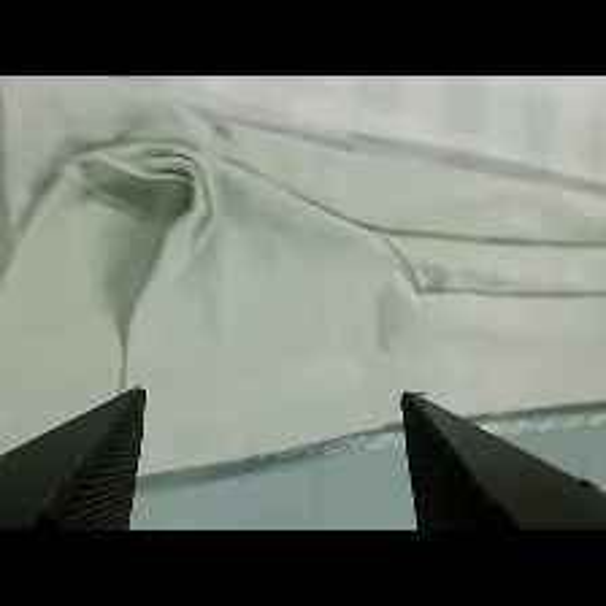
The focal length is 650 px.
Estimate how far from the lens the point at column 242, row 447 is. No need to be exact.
37 cm
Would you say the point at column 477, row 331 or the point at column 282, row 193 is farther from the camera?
the point at column 477, row 331
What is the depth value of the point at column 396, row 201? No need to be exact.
42 cm
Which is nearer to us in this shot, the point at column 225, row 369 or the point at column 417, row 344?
the point at column 225, row 369
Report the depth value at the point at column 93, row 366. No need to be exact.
32 cm
